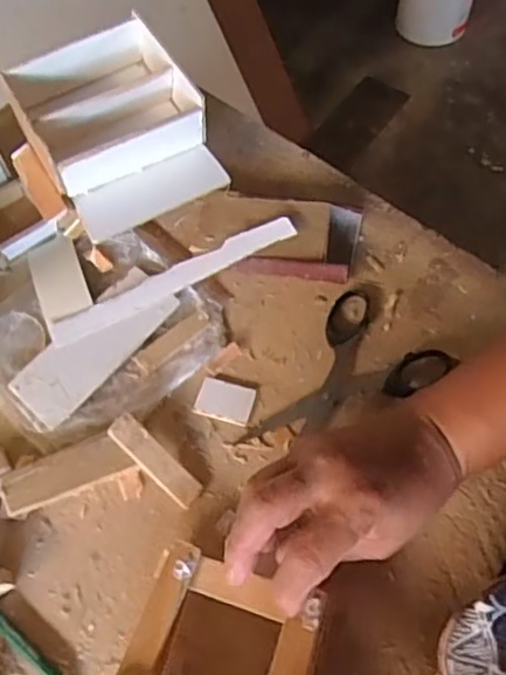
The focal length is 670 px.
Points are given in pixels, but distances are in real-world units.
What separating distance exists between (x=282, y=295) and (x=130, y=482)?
0.577 ft

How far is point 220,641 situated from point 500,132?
161.2cm

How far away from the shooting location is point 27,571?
1.358ft

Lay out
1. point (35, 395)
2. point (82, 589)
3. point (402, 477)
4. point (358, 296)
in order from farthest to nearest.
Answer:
1. point (358, 296)
2. point (35, 395)
3. point (82, 589)
4. point (402, 477)

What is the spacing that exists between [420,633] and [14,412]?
0.937ft

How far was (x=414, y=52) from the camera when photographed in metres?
1.95

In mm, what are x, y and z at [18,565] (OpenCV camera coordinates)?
(-144, 138, 415)

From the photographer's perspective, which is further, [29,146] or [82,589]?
[29,146]

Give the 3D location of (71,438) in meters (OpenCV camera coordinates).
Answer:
(-0.123, 0.067, 0.453)

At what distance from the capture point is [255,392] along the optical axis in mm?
468

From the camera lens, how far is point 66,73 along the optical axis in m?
0.54

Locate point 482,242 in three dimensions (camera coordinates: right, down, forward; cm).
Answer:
(57.9, -24.4, 173.6)

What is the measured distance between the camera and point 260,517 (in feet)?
1.17

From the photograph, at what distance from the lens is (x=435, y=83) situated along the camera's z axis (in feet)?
6.02

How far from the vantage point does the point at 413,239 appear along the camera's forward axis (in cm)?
53.4

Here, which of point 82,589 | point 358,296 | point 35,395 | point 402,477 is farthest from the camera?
point 358,296

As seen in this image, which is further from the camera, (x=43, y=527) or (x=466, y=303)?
(x=466, y=303)

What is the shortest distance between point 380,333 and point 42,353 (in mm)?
244

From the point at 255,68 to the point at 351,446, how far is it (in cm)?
142.4

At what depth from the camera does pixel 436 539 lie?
1.418 feet

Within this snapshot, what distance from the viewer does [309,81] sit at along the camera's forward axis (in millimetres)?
1965

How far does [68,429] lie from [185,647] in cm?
15.1
